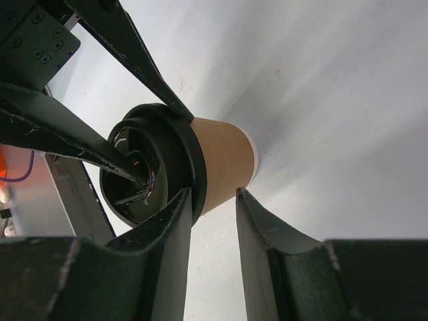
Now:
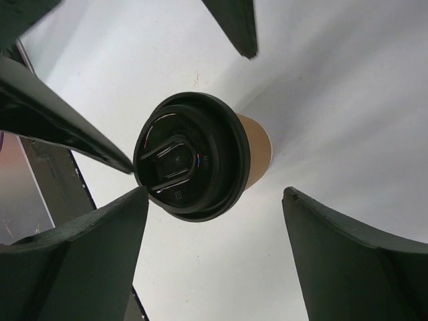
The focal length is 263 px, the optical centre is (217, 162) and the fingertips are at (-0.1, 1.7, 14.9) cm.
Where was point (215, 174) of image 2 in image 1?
[166, 189]
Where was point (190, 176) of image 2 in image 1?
[150, 190]
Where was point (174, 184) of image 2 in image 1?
[136, 199]
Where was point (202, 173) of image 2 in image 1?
[157, 188]
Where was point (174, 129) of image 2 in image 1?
[130, 142]
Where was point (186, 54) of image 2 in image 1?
[169, 61]
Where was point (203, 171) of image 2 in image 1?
[158, 186]
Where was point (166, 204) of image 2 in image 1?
[127, 220]
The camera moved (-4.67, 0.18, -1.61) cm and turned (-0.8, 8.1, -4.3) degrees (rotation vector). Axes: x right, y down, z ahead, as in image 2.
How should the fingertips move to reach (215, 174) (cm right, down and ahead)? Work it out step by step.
Match in image 1: (166, 189)
Lens distortion: small
Corrected for the turn = (166, 189) rotated by (0.8, -8.1, 4.3) degrees = (124, 181)
Parallax in x = 124 − 215 = -91 px
Pixels from centre = 124 − 217 = -93 px
Depth = (focal length × move right − pixels from centre × move ahead) ÷ parallax = (263 × (-4.67) − (-93) × (-1.61)) ÷ (-91) = (-1228.21 − 149.73) ÷ (-91) = -1377.94 ÷ (-91) = 15.1 cm
Right of the camera = (x − centre x) × depth ÷ focal length = (215 − 217) × 15.1 ÷ 263 = -0.1 cm
Down from the camera = (y − centre y) × depth ÷ focal length = (174 − 162) × 15.1 ÷ 263 = 0.7 cm
Offset = (right, down, depth) − fingertips = (-0.1, 0.7, 15.1) − (-0.1, 1.7, 14.9) = (0.0, -1.0, 0.2) cm
Between the fingers? maybe
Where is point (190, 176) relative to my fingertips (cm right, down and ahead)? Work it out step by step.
Match in image 1: (150, 190)
Lens distortion: small
Corrected for the turn = (150, 190) rotated by (0.8, -8.1, 4.3) degrees = (107, 181)
Parallax in x = 107 − 190 = -83 px
Pixels from centre = 107 − 217 = -110 px
Depth = (focal length × move right − pixels from centre × move ahead) ÷ parallax = (263 × (-4.67) − (-110) × (-1.61)) ÷ (-83) = (-1228.21 − 177.1) ÷ (-83) = -1405.31 ÷ (-83) = 16.9 cm
Right of the camera = (x − centre x) × depth ÷ focal length = (190 − 217) × 16.9 ÷ 263 = -1.7 cm
Down from the camera = (y − centre y) × depth ÷ focal length = (176 − 162) × 16.9 ÷ 263 = 0.9 cm
Offset = (right, down, depth) − fingertips = (-1.7, 0.9, 16.9) − (-0.1, 1.7, 14.9) = (-1.6, -0.8, 2.0) cm
Between the fingers? no
